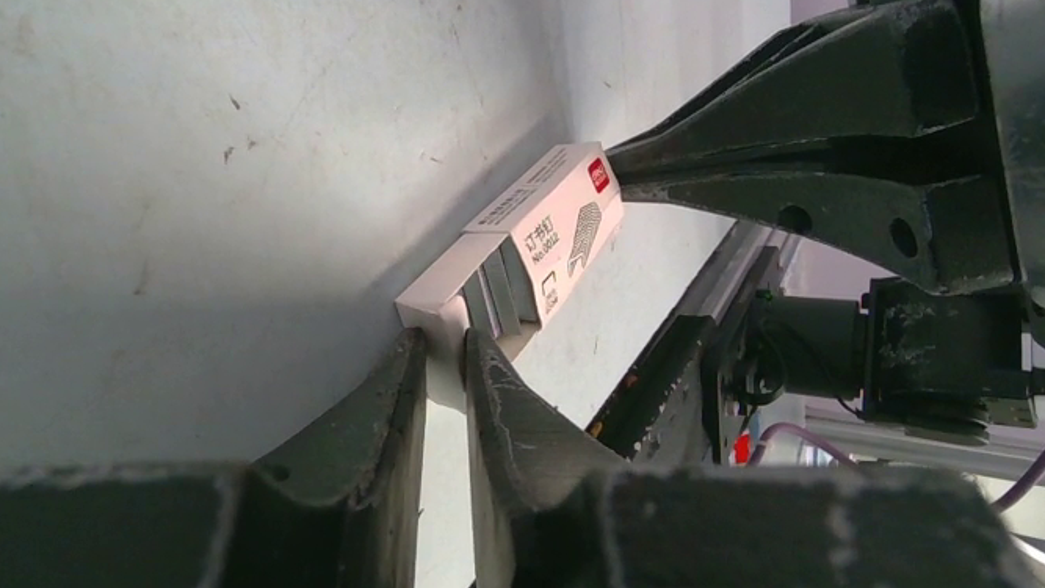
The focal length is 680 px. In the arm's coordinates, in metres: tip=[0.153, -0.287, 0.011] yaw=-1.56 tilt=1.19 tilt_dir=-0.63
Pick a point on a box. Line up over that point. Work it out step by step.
Box: pixel (494, 286)
Spot straight below the gripper: (411, 341)
Error right in the image ≈ 0.014 m
Error up in the image ≈ 0.013 m
Image right, in the arm's axes = (cos(yaw), sin(yaw)) = (cos(-1.56), sin(-1.56)) = (0.011, -1.000)
Image up, in the arm's axes = (-sin(yaw), cos(yaw)) = (1.000, 0.011)
Move = error right × image right + error up × image up = 0.014 × (0.011, -1.000) + 0.013 × (1.000, 0.011) = (0.013, -0.014) m
New position = tip + move = (0.153, -0.287) + (0.013, -0.014) = (0.166, -0.301) m
Length of the move = √(0.013² + (-0.014)²) = 0.019 m
Already lined up (within 0.02 m)? 0.019 < 0.02, so yes
